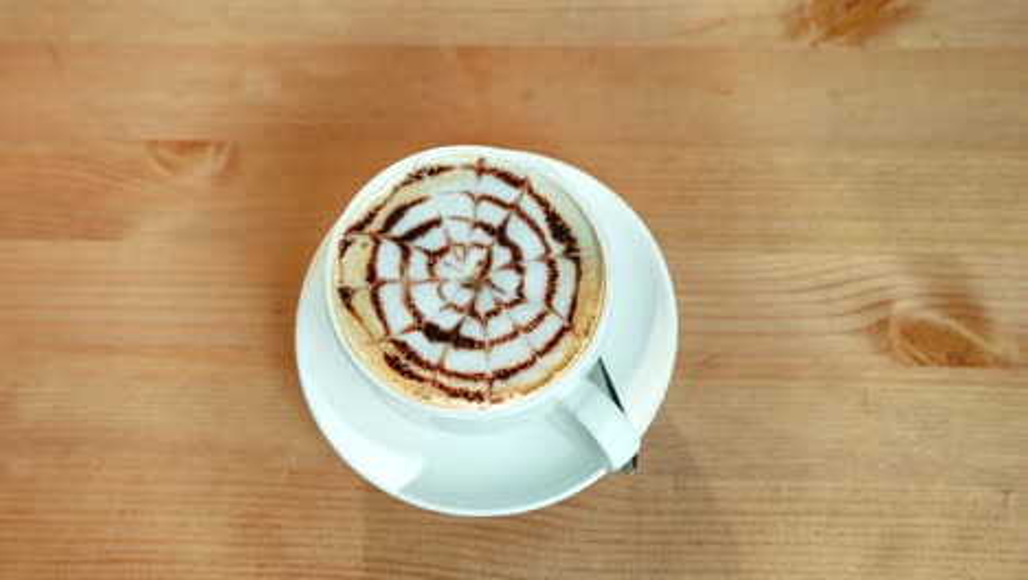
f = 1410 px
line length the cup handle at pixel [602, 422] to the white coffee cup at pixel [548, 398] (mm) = 23
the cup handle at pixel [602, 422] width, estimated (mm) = 14
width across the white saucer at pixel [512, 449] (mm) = 143
